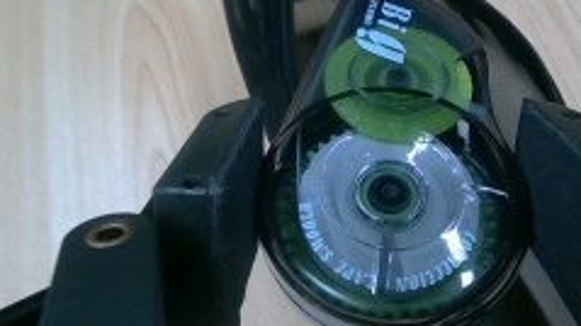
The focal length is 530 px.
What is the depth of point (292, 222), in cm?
8.5
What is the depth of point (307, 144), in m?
0.090
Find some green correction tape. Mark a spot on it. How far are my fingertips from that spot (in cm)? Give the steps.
Where the fingertips would meet: pixel (378, 147), depth: about 11.2 cm
Green correction tape: pixel (392, 217), depth: about 8.3 cm
Ahead = object depth - fingertip depth = 8.3 - 11.2 = -2.9 cm
Right of the fingertips: about 0.0 cm
Down from the fingertips: about 0.9 cm
Distance = sqrt(ahead^2 + right^2 + down^2) = sqrt((-2.9)^2 + 0.0^2 + 0.9^2) = 3.0 cm
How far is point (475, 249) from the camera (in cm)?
8.2
